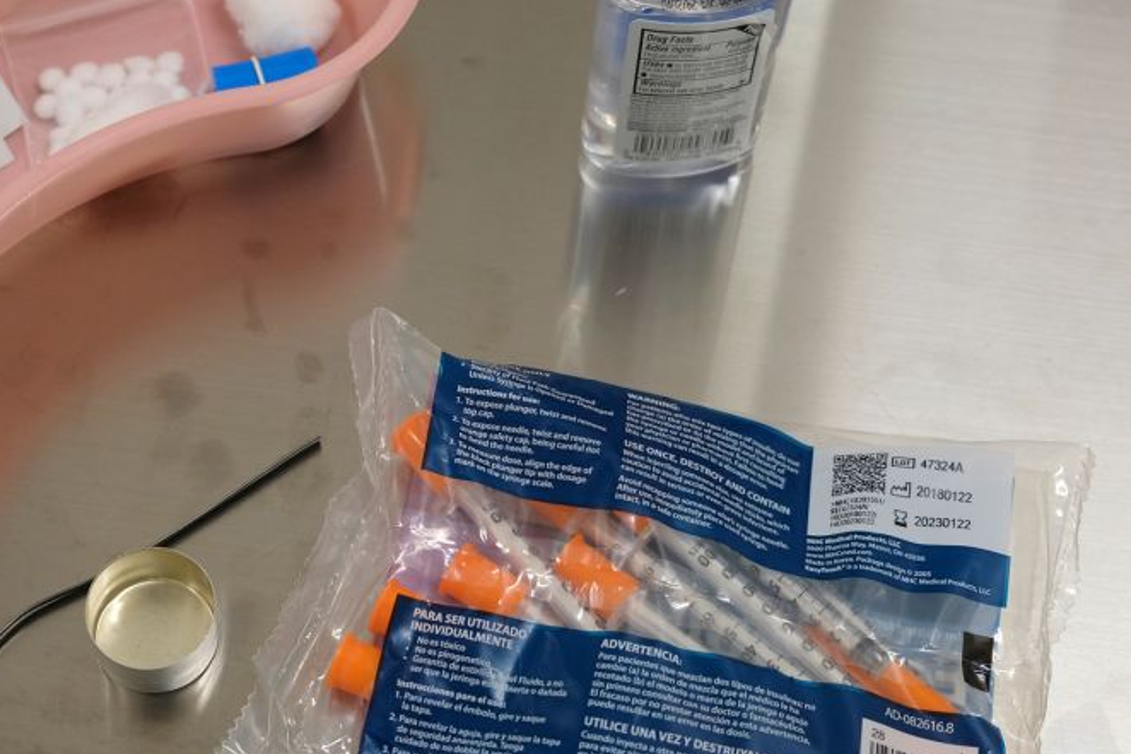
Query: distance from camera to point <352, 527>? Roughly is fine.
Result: 0.52 m from the camera.
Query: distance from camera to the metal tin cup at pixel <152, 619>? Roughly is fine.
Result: 0.51 m from the camera.
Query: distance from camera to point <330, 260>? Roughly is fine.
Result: 0.56 m from the camera.
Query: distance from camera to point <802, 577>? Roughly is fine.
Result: 0.50 m from the camera.
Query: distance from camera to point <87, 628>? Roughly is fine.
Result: 0.51 m from the camera.
